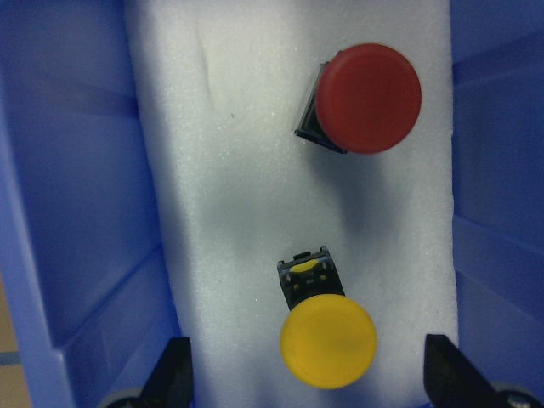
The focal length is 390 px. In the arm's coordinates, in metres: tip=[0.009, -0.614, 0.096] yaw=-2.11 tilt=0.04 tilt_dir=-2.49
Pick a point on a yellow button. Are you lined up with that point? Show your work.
Yellow button: pixel (329, 340)
Going straight down, the gripper lands at: (304, 346)
Offset right in the picture ≈ 0.009 m
Offset up in the picture ≈ 0.007 m
Picture right, in the arm's axes = (cos(yaw), sin(yaw)) = (cos(-2.11), sin(-2.11)) = (-0.513, -0.858)
Picture up, in the arm's axes = (-sin(yaw), cos(yaw)) = (0.858, -0.513)
Move = offset right · picture right + offset up · picture up = 0.009 · (-0.513, -0.858) + 0.007 · (0.858, -0.513) = (0.001, -0.011) m
New position = tip + move = (0.009, -0.614) + (0.001, -0.011) = (0.010, -0.625) m
Length of the move = √(0.001² + (-0.011)²) = 0.011 m
Lined up (within 0.02 m)? 0.011 < 0.02, so yes
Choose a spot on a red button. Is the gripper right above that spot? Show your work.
Red button: pixel (371, 98)
Going straight down, the gripper lands at: (304, 346)
Offset right in the picture ≈ 0.023 m
Offset up in the picture ≈ 0.096 m
Picture right, in the arm's axes = (cos(yaw), sin(yaw)) = (cos(-2.11), sin(-2.11)) = (-0.513, -0.858)
Picture up, in the arm's axes = (-sin(yaw), cos(yaw)) = (0.858, -0.513)
Move = offset right · picture right + offset up · picture up = 0.023 · (-0.513, -0.858) + 0.096 · (0.858, -0.513) = (0.071, -0.069) m
New position = tip + move = (0.009, -0.614) + (0.071, -0.069) = (0.080, -0.683) m
Length of the move = √(0.071² + (-0.069)²) = 0.099 m
Lined up (within 0.02 m)? 0.099 ≥ 0.02, so no
